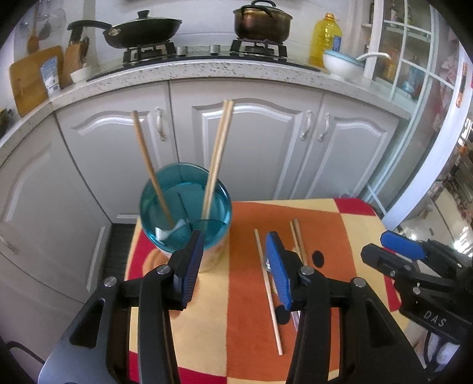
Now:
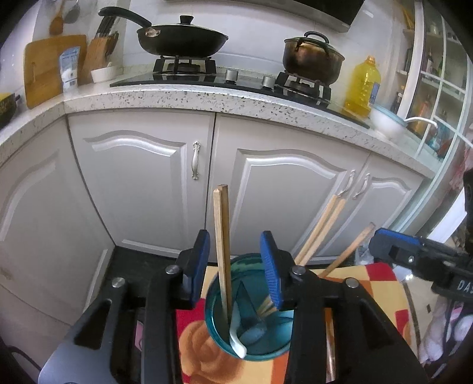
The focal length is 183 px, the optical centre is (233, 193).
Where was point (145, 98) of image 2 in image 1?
[112, 83]
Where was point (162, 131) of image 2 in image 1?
[130, 105]
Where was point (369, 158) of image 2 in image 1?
[324, 98]
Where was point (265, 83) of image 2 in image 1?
[211, 50]
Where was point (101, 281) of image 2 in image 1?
[102, 256]
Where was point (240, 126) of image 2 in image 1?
[189, 87]
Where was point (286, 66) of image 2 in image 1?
[238, 33]
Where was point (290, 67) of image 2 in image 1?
[241, 34]
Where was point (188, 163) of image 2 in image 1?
[154, 127]
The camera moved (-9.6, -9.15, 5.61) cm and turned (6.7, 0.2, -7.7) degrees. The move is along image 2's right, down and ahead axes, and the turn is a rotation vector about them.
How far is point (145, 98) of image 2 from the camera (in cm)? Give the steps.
Same point in image 1: (112, 83)
Lens distortion: too large to triangulate
Depth by eye ≈ 30.8 cm
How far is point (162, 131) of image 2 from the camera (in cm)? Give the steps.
Same point in image 1: (130, 105)
Lens distortion: too large to triangulate
Depth by eye ≈ 38.1 cm
